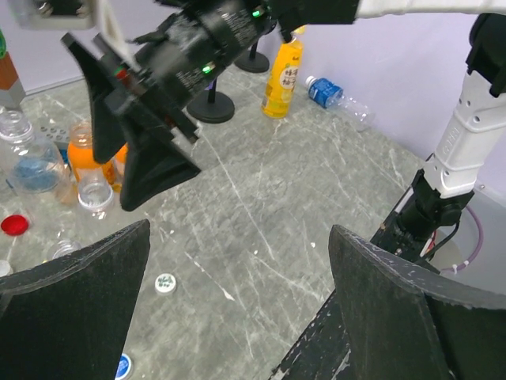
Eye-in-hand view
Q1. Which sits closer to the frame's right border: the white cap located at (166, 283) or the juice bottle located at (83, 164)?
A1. the white cap

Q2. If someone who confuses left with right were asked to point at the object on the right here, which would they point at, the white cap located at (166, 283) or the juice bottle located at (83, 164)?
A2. the juice bottle

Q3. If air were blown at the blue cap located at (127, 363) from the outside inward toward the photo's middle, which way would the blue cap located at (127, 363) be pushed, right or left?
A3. right

